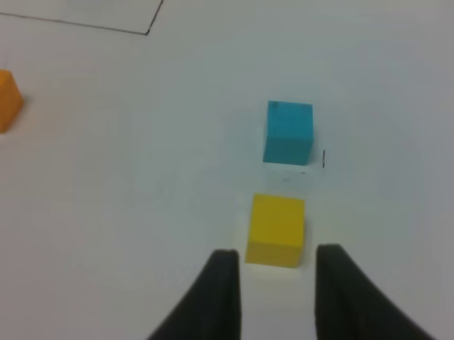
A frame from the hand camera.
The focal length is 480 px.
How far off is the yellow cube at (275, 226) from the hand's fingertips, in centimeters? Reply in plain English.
The yellow cube at (275, 226) is located 23.9 centimeters from the end effector's fingertips.
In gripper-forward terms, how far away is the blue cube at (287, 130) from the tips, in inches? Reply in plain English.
Counting only the direction the gripper points, the blue cube at (287, 130) is ahead of the jaw tips by 11.3 inches.
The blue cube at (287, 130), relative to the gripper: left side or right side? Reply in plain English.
The lateral correction needed for the blue cube at (287, 130) is to the right.
